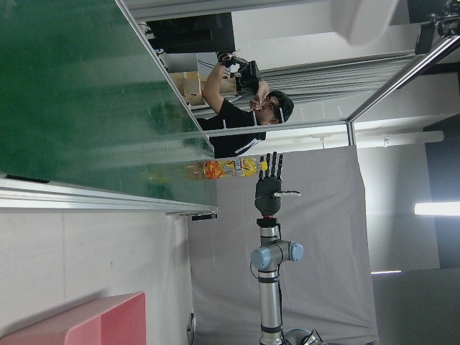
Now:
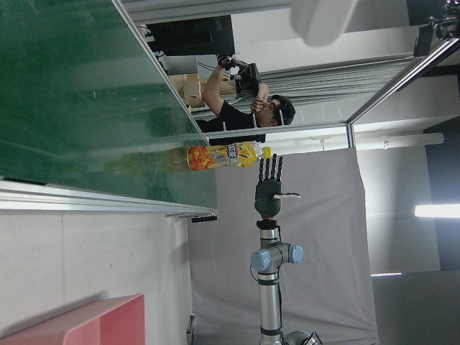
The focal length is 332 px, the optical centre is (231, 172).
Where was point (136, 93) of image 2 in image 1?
[137, 90]
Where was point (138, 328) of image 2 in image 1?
[139, 326]
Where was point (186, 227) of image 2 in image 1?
[186, 225]
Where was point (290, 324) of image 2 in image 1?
[290, 322]
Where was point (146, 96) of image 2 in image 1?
[147, 94]
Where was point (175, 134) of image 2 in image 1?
[176, 132]
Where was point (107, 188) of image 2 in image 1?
[109, 186]
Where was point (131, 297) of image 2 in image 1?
[132, 295]
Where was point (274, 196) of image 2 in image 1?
[275, 194]
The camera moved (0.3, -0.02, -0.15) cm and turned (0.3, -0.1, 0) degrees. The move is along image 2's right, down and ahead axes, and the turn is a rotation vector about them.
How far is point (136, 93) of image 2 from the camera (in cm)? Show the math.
Match in image 1: (137, 90)
Lens distortion: small
With the camera's turn undone = (137, 90) rotated by (-0.3, 0.1, 0) degrees = (138, 92)
Parallax in x = 138 - 136 = 2 px, too small to triangulate
Depth by eye ~ 49.5 cm
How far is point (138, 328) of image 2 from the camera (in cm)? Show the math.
Match in image 1: (139, 326)
Lens distortion: small
With the camera's turn undone = (139, 326) rotated by (-0.3, 0.1, 0) degrees = (139, 328)
Parallax in x = 139 - 138 = 1 px, too small to triangulate
Depth by eye ~ 74.1 cm
